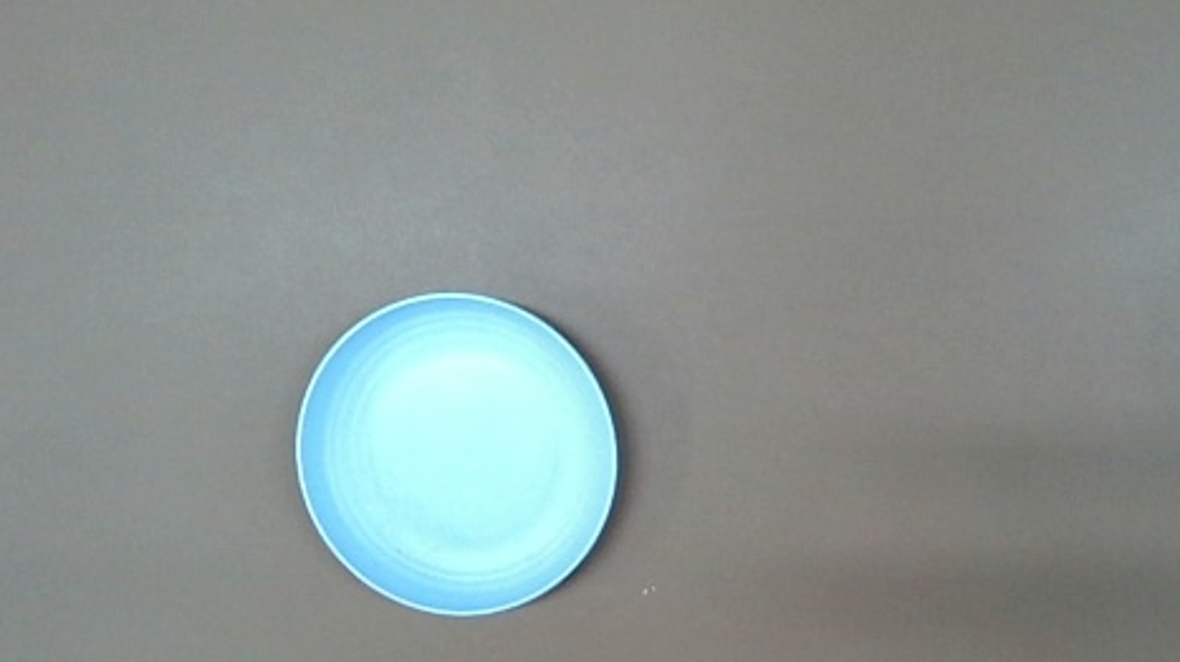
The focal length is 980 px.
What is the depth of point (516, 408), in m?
0.611
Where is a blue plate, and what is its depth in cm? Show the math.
Position in the image: (456, 430)
Edges: (456, 294), (456, 612)
Size in pixels = 612 - 294 = 318 px
True size ≈ 19.7 cm
Distance from the camera = focal length × true size / size in pixels = 980 × 19.7 / 318 = 60.7 cm
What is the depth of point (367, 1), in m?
0.586
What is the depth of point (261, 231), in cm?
60.7
